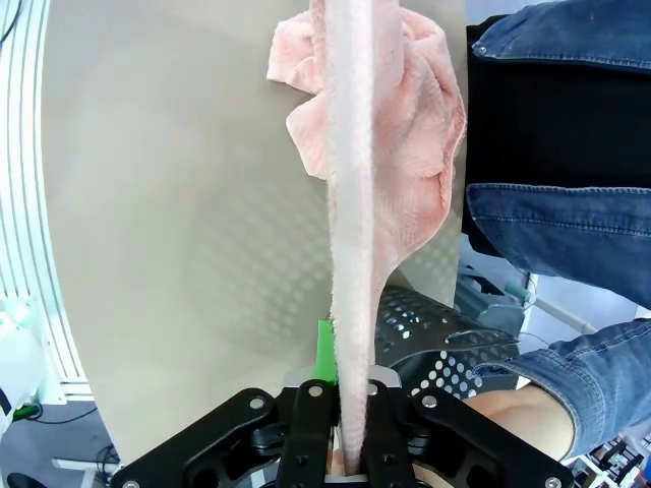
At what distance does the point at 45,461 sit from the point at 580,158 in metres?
2.681

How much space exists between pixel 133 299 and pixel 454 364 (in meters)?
0.479

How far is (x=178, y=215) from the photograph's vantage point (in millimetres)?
434

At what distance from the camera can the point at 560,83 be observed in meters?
0.314

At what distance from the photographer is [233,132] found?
425mm

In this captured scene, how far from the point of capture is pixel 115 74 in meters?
0.362

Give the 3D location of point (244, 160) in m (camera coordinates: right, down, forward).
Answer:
(-0.101, -0.113, 0.438)

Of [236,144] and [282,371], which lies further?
[282,371]

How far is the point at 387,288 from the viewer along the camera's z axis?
520mm

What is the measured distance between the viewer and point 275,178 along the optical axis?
0.455 meters

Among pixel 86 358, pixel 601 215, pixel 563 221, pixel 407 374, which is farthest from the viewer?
pixel 407 374

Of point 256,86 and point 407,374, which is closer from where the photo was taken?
point 256,86

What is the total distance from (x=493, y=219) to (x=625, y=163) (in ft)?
0.708

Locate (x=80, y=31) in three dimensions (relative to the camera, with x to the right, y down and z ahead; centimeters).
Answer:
(-31.1, -27.9, 32.9)

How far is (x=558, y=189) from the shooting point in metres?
0.346

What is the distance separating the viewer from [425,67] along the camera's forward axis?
367mm

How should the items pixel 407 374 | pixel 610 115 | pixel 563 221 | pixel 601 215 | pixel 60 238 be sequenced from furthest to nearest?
pixel 407 374, pixel 60 238, pixel 563 221, pixel 601 215, pixel 610 115

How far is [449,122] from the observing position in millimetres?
432

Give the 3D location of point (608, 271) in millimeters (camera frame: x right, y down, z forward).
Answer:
(315, 23, 324)

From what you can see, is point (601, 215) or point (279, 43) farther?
point (279, 43)

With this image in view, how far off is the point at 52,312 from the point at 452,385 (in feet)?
2.334

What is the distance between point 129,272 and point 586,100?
1.901ft

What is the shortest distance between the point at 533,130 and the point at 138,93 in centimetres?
47.6
